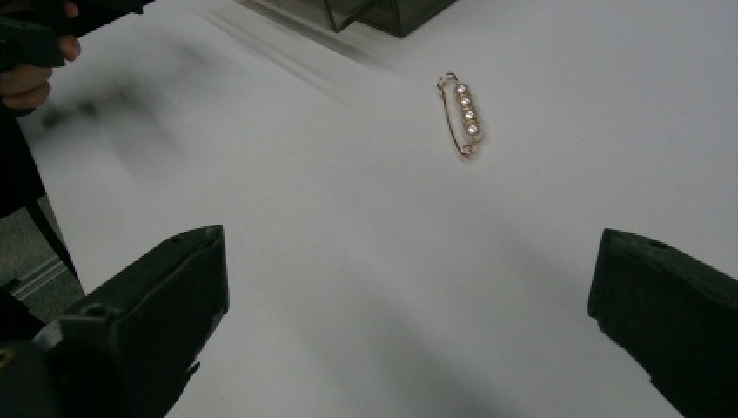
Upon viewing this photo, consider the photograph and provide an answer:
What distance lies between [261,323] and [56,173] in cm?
24.4

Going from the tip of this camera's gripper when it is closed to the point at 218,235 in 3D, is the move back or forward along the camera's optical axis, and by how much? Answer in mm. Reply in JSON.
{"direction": "back", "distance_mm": 28}

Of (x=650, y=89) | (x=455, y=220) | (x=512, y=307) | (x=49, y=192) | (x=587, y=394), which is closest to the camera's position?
(x=587, y=394)

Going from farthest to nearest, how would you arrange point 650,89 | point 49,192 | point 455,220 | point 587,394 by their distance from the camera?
point 49,192
point 650,89
point 455,220
point 587,394

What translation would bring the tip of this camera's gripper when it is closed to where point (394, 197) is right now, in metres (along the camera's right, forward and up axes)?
(0.006, 0.106, 0.013)

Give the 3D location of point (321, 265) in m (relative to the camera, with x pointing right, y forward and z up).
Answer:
(-0.025, 0.203, -0.030)

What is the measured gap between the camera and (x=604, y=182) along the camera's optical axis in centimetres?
19.4

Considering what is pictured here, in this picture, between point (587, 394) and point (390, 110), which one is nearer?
point (587, 394)

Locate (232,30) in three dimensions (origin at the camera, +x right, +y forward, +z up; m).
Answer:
(-0.140, 0.389, 0.184)

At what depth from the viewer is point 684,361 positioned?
69mm

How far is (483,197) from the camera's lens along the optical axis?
0.672 feet

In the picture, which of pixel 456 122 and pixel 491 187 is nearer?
pixel 491 187

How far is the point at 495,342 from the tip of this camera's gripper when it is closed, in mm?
83

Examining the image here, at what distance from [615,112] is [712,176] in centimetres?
5.9

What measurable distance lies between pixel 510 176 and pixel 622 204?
5.4cm

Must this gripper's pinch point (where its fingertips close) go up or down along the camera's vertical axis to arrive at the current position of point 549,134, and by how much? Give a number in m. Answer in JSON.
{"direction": "up", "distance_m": 0.049}

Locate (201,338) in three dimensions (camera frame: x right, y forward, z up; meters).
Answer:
(-0.034, 0.077, -0.027)

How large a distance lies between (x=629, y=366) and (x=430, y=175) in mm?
129

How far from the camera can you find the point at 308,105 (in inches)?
11.31

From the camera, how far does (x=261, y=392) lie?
170 mm

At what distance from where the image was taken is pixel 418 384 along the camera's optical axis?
0.158 metres

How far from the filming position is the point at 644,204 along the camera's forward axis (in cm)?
18.2

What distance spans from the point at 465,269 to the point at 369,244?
0.051m

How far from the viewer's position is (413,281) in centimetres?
18.6

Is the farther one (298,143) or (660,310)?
(298,143)

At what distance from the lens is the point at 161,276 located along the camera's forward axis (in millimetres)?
66

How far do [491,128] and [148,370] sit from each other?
21.9cm
